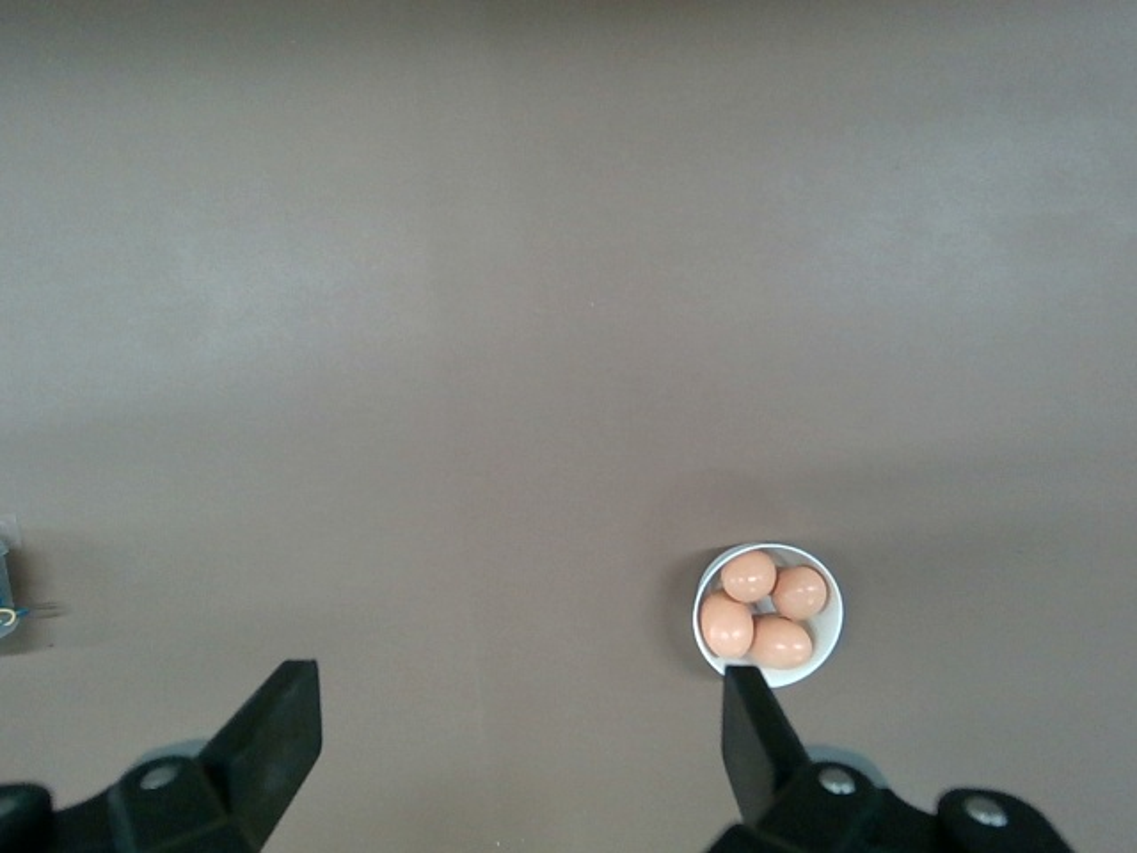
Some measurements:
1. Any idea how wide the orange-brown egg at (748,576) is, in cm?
4.2 centimeters
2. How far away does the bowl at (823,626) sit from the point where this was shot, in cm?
53.9 centimeters
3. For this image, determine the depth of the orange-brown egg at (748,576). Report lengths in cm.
52.7 centimeters
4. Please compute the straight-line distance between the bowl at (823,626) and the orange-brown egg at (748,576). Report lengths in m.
0.076 meters
